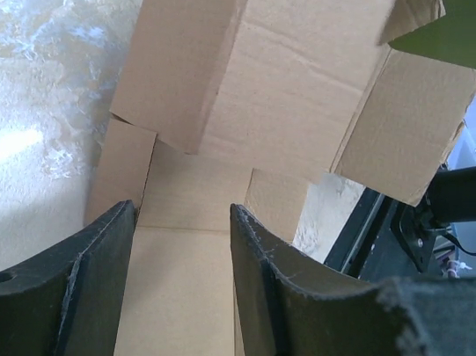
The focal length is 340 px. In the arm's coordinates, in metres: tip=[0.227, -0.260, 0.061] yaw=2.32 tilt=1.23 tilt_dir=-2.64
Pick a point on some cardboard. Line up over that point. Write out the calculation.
Cardboard: pixel (259, 54)
Going straight down, the gripper lands at: (126, 223)
Error right in the picture ≈ 0.013 m
Error up in the picture ≈ 0.063 m
Picture right, in the arm's axes = (cos(yaw), sin(yaw)) = (cos(2.32), sin(2.32)) = (-0.681, 0.732)
Picture up, in the arm's axes = (-sin(yaw), cos(yaw)) = (-0.732, -0.681)
Move = error right * picture right + error up * picture up = 0.013 * (-0.681, 0.732) + 0.063 * (-0.732, -0.681) = (-0.055, -0.033) m
Target = tip + move = (0.227, -0.260) + (-0.055, -0.033) = (0.172, -0.293) m
Length of the move = sqrt((-0.055)^2 + (-0.033)^2) = 0.064 m
Lined up already (within 0.02 m)? 0.064 >= 0.02, so no
